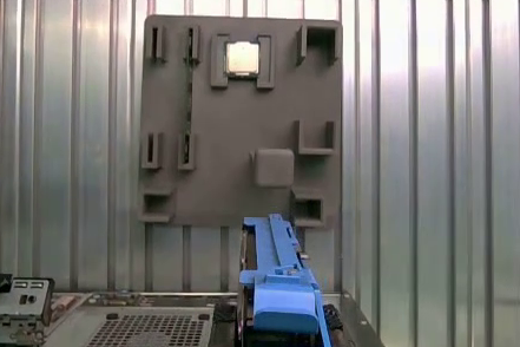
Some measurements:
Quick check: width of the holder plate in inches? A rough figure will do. 8
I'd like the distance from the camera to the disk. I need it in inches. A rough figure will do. 5
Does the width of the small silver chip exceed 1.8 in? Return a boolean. false
